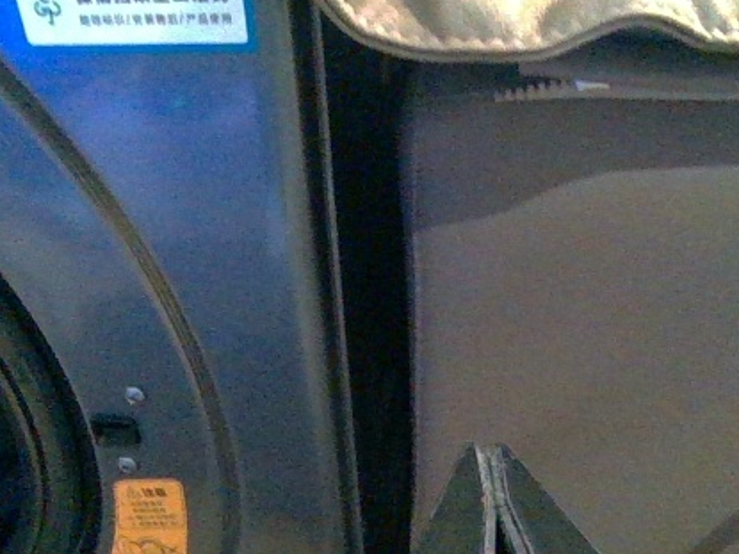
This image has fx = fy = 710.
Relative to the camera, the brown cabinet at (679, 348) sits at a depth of 25 cm.
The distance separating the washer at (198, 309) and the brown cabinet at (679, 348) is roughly 17 cm.
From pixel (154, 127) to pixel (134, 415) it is 13 cm.
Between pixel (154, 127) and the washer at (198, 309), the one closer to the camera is pixel (154, 127).
